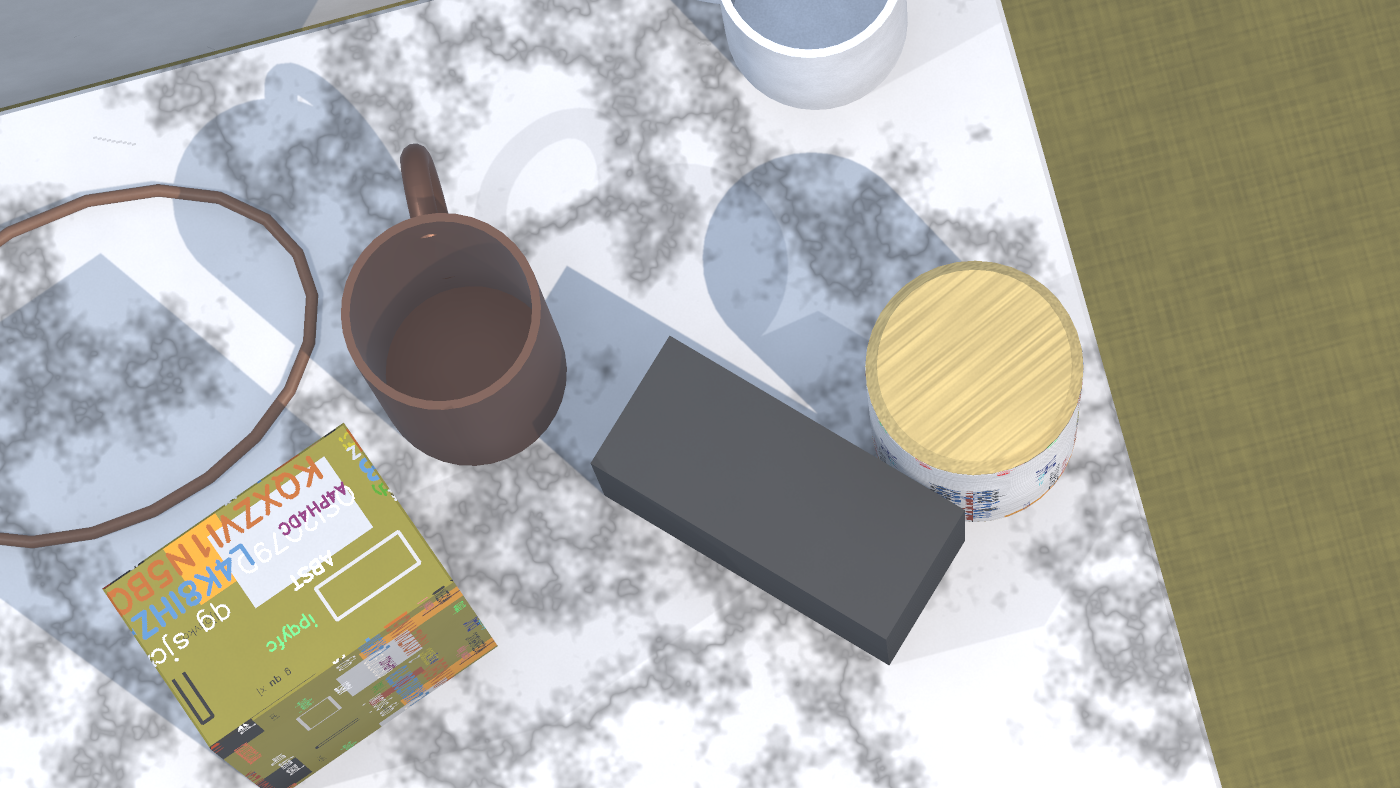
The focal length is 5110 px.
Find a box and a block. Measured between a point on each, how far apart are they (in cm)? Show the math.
Box: at (300, 615), depth ≈ 167.6 cm
Block: at (779, 500), depth ≈ 176.7 cm
Difference across the image ≈ 16.3 cm
Depth difference = 176.7 − 167.6 = 9.1 cm
Total distance = √(difference across the image² + depth difference²) = √(16.3² + 9.1²) = 18.7 cm
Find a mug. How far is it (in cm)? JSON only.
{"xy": [453, 330], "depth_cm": 185.1}
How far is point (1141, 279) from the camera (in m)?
2.808
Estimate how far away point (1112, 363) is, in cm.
280.0
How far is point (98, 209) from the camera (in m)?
1.870
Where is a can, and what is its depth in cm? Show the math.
Position in the image: (976, 386)
Opposite edges: (867, 391), (1081, 391)
Span in the image = 1081 − 867 = 214 px
Physical span ≈ 7.2 cm
Distance from the camera = focal length × physical span / span in the image = 5110 × 7.2 / 214 = 171.9 cm
